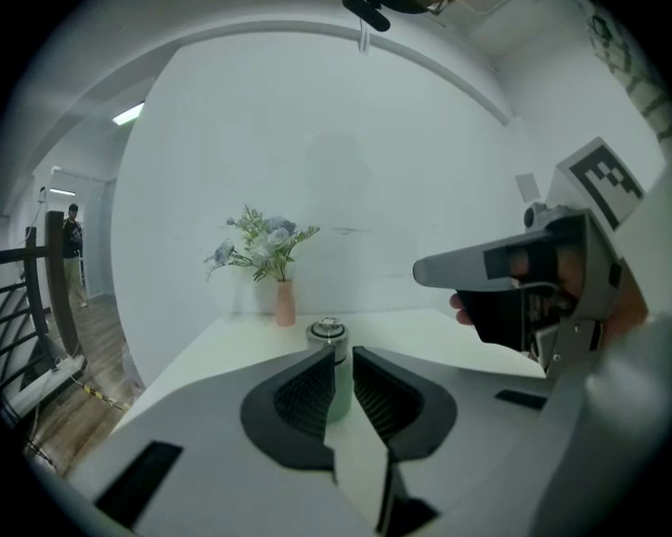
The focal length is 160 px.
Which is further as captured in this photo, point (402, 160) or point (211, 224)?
point (402, 160)

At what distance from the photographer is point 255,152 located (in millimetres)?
427

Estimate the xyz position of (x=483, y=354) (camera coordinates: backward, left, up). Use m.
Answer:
(-0.288, -0.360, -0.213)

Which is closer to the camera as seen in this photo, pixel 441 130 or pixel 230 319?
pixel 230 319

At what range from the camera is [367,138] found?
19.25 inches

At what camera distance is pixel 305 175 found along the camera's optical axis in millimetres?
469

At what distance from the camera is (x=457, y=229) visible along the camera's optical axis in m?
0.613

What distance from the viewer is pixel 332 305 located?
0.544 metres

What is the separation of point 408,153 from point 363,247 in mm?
423

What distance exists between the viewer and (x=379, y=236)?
54.4 cm

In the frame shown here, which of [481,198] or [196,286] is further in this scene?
[481,198]

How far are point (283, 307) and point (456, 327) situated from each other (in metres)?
0.542

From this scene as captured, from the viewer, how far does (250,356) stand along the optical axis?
11.87 inches

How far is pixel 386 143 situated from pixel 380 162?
0.093m

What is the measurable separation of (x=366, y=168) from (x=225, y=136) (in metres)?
0.495

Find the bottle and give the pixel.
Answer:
(328, 335)

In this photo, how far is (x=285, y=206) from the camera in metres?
0.472

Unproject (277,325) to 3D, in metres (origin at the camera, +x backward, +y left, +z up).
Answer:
(-0.442, 0.170, -0.165)
